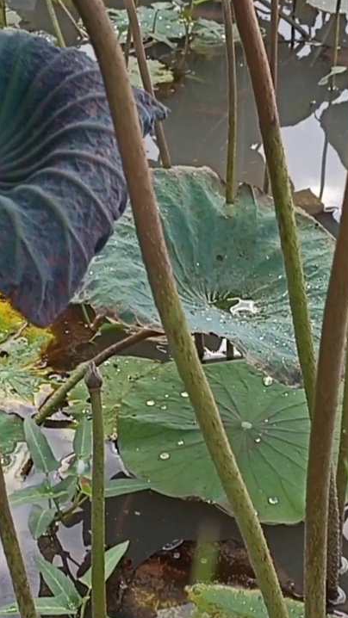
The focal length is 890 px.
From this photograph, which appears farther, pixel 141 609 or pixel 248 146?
pixel 248 146

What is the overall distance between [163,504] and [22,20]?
1.85 metres

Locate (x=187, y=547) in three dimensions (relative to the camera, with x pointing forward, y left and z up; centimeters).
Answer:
(102, -2, -28)

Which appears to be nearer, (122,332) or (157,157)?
(122,332)

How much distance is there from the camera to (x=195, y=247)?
1.00 m

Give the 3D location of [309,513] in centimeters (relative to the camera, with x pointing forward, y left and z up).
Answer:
(48, -8, -11)

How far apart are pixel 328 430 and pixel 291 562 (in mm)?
603

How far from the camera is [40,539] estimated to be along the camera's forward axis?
3.32ft

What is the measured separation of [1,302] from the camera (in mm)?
1383

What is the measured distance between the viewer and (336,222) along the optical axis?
1672 mm

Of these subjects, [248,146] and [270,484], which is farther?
[248,146]

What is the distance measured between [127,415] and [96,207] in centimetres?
60

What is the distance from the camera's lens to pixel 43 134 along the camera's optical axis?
1.91 feet

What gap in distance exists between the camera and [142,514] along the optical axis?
107cm

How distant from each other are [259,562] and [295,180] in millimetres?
1358

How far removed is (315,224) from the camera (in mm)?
1007

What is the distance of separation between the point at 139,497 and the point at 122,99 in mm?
751

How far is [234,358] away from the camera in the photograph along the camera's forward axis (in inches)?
49.6

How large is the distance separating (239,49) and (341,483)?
1.69 metres

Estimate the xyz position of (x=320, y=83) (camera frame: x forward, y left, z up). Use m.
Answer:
(2.27, -0.37, 0.57)

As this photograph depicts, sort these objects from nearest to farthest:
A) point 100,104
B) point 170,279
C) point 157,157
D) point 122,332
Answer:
point 170,279
point 100,104
point 122,332
point 157,157

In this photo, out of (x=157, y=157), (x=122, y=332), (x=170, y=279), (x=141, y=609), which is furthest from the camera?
(x=157, y=157)

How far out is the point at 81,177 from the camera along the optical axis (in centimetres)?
53
